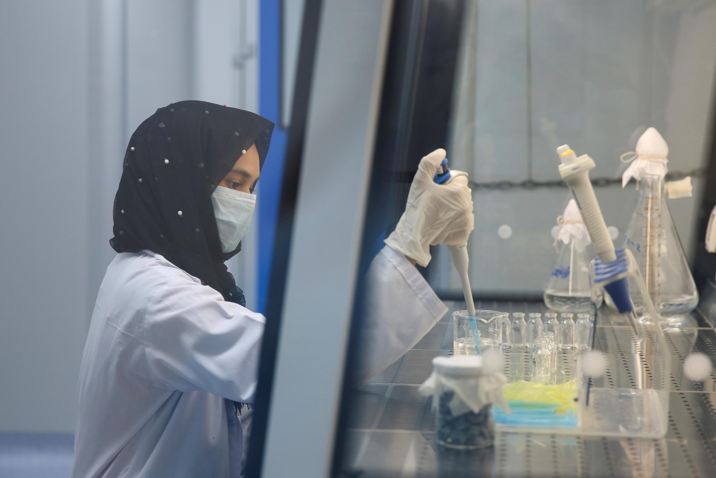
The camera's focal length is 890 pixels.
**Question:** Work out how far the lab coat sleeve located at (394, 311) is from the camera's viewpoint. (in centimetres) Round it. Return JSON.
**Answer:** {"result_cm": 128}

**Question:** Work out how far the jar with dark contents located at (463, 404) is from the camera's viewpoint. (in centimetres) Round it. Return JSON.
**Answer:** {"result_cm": 102}

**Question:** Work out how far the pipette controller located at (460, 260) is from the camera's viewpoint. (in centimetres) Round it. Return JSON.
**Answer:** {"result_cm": 142}

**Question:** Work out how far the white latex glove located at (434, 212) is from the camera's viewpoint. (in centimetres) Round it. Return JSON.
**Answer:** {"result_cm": 131}

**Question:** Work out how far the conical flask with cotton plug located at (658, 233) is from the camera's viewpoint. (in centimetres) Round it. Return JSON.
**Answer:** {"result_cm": 167}

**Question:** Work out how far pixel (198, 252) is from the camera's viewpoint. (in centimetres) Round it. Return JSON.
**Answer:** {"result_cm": 155}

